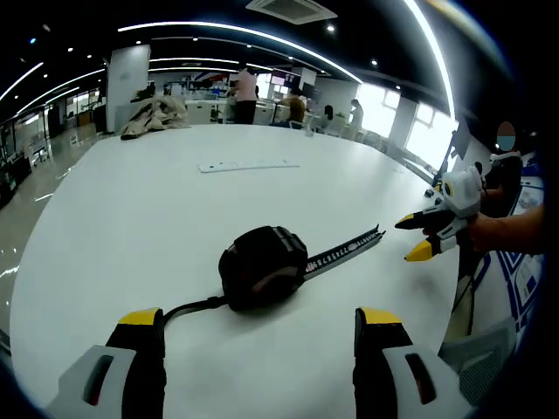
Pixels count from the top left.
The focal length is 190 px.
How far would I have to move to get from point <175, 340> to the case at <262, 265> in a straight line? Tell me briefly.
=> About 12.1 centimetres.
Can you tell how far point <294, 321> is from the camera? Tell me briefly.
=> About 18.3 centimetres from the camera.
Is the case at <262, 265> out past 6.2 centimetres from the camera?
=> Yes
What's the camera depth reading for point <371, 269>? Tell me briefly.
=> Depth: 26.4 centimetres.
